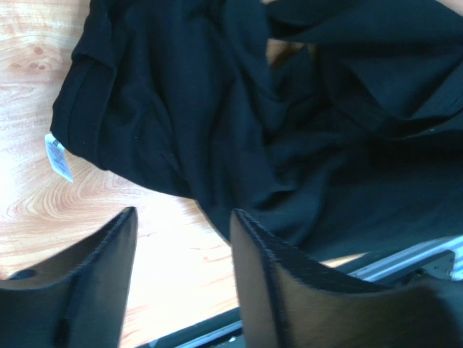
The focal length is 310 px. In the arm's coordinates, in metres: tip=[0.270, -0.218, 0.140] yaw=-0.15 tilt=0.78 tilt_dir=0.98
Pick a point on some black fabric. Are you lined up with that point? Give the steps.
Black fabric: at (333, 141)
Where the gripper would land, going straight down: (131, 176)
Gap right in the image ≈ 0.192 m
Gap up in the image ≈ 0.025 m
Image right, in the arm's axes = (cos(yaw), sin(yaw)) = (cos(-0.15), sin(-0.15)) = (0.989, -0.149)
Image up, in the arm's axes = (-sin(yaw), cos(yaw)) = (0.149, 0.989)
Move = gap right * image right + gap up * image up = 0.192 * (0.989, -0.149) + 0.025 * (0.149, 0.989) = (0.194, -0.004) m
Goal = tip + move = (0.270, -0.218) + (0.194, -0.004) = (0.464, -0.222) m
Length of the move = sqrt(0.194^2 + (-0.004)^2) = 0.194 m
Lined up (within 0.02 m)? 0.194 >= 0.02, so no
